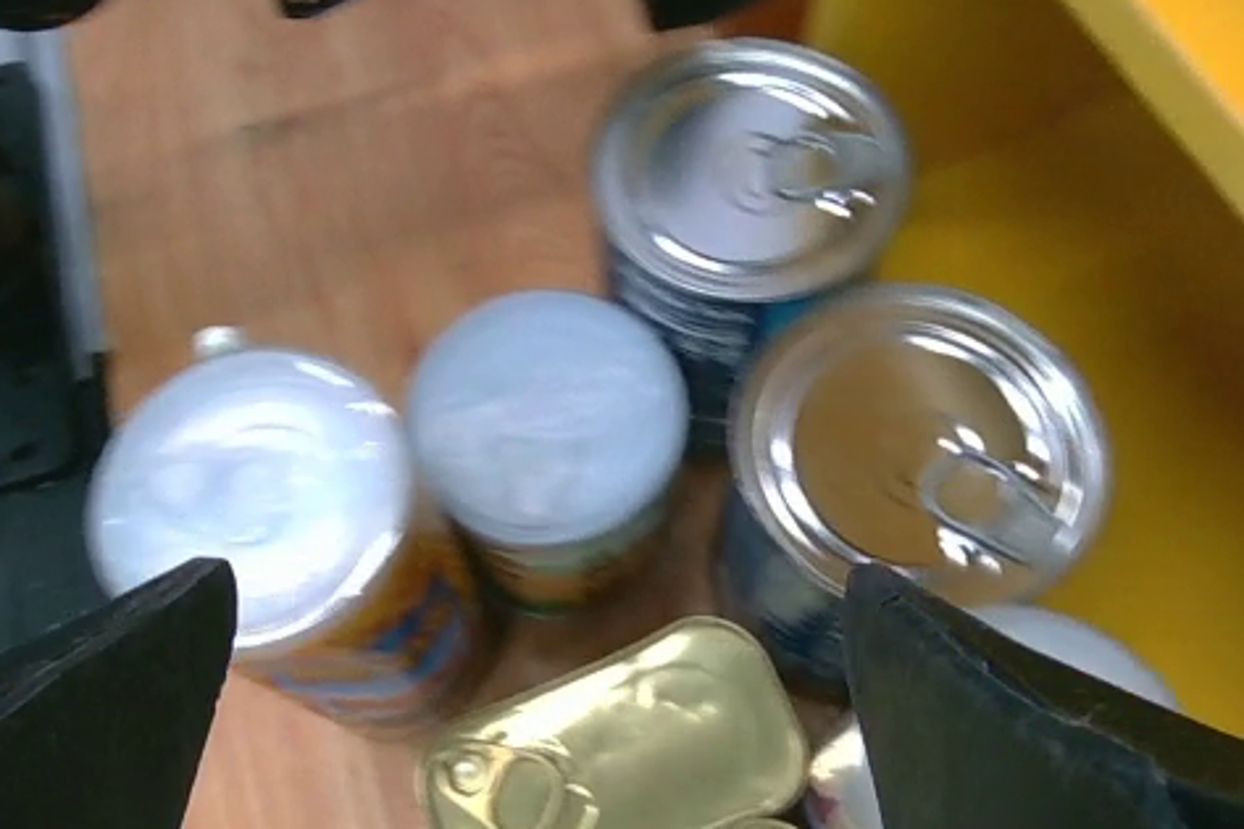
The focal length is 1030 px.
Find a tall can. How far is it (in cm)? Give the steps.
Pixel: (753, 164)
Edges: (638, 311), (843, 64)
Apparent size = √((843 - 638)² + (311 - 64)²) = 321 px
Physical size ≈ 8.8 cm
Distance = focal length × physical size / apparent size = 1030 × 8.8 / 321 = 28.2 cm
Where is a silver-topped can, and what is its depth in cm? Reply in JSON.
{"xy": [916, 435], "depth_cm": 24.1}
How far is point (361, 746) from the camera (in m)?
0.327
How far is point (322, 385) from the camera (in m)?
0.219
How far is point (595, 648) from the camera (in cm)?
33.4
